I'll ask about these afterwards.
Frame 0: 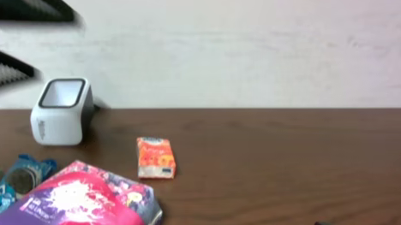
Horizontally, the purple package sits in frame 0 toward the left.
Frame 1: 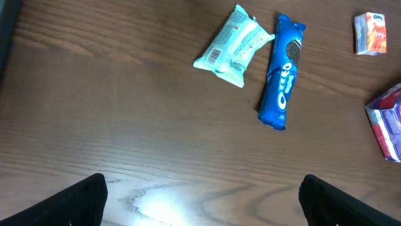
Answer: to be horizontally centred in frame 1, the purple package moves left.
